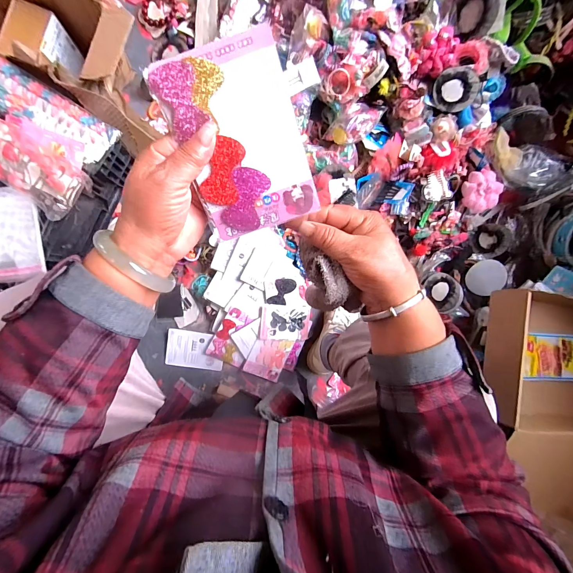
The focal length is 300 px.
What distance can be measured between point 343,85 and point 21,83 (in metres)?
0.604

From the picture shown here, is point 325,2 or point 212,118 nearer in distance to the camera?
point 212,118

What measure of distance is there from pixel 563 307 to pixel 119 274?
1015 mm

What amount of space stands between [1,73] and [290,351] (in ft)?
2.550

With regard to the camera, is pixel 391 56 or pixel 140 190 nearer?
pixel 140 190

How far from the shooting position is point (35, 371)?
224 mm

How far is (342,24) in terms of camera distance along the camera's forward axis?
2.097ft

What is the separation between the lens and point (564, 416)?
77.2 cm

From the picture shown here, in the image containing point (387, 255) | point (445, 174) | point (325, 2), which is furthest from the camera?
point (445, 174)

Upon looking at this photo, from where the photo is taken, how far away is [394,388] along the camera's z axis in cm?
28.9

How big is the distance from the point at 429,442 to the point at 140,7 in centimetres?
106.0

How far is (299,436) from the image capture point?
0.263 m

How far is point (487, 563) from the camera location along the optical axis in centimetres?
18.5

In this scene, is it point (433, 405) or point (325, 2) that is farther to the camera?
point (325, 2)

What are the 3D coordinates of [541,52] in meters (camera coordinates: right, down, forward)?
(0.640, -0.588, 0.753)

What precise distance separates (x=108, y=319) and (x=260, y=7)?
800 mm

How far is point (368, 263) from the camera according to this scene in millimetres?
252

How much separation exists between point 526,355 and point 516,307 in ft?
0.506

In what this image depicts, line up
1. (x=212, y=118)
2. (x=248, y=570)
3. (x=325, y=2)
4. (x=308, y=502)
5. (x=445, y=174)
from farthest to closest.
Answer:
(x=445, y=174) > (x=325, y=2) > (x=212, y=118) > (x=308, y=502) > (x=248, y=570)

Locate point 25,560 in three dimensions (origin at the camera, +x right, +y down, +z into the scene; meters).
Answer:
(-0.137, 0.144, 0.157)

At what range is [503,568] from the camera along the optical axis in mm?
179

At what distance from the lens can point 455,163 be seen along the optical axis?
2.479 ft

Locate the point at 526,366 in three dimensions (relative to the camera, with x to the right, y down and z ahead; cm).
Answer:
(54.0, 18.1, 67.4)
